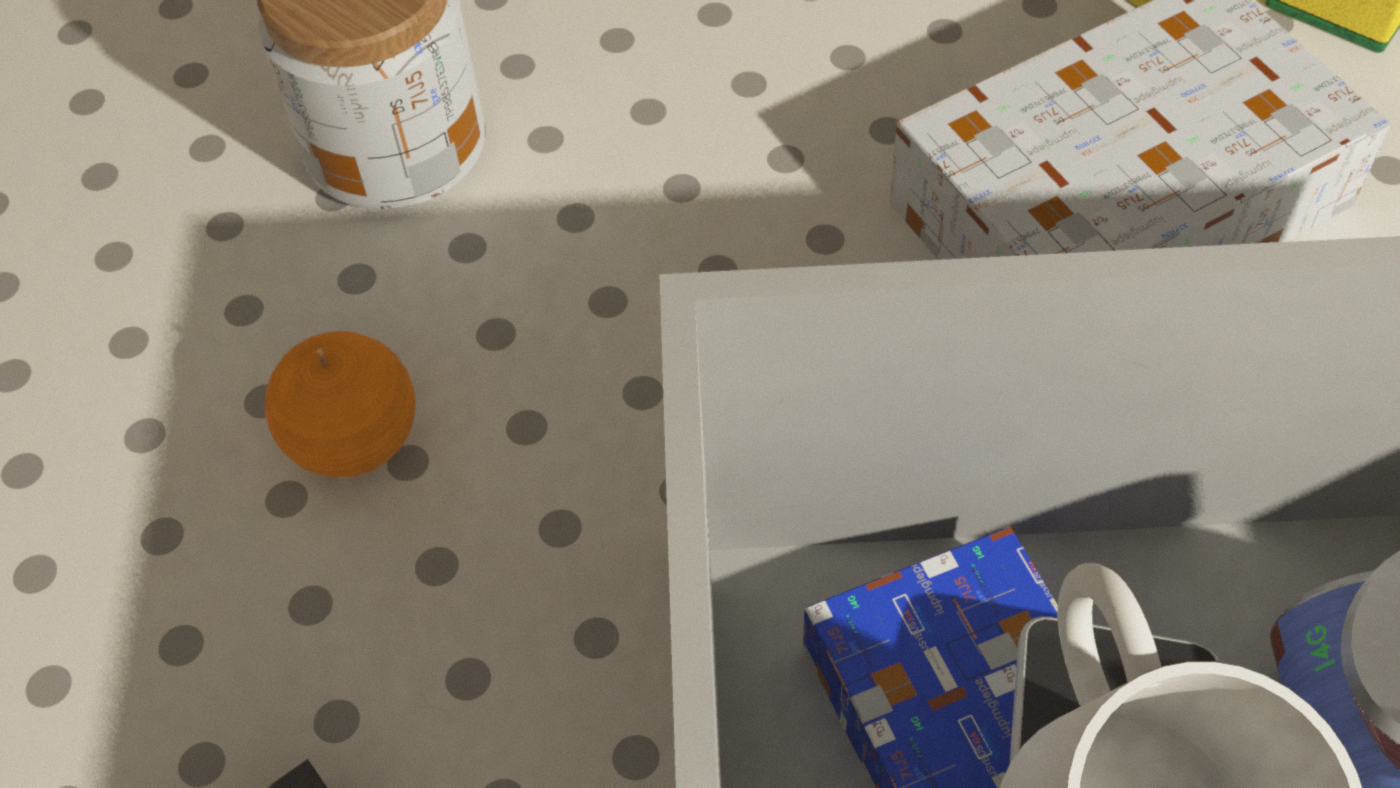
Which one is deeper in the image, the mug at (1170,715) or the box at (1139,141)? Answer: the box
How far does the spot at (248,457) lie from the point of view of this shot (centimeters)? Round it. Write numbers in words. Answer: sixty-nine centimetres
How far is the spot at (1279,621) away from the box at (1139,141) (centimeters)? Round it. Write numbers in words. Answer: twenty-two centimetres
is the spot at (1340,205) further away than 37 centimetres from cam Answer: yes
Is the spot at (1321,187) nearer to the camera than the spot at (1096,447), or the other way round? Answer: the spot at (1096,447)
Tell me the distance from the camera to the spot at (1279,621). Report lengths in centimeters. Round it. Write numbers in words. Answer: fifty-eight centimetres
What's the distance to the spot at (113,475) from the camera position (centimeters)? Round it. Write numbers in words. Answer: sixty-nine centimetres
Give the depth of the spot at (1114,235) relative to the camera. Report lengths in centimeters. Round it. Write numbers in words. Answer: sixty-seven centimetres
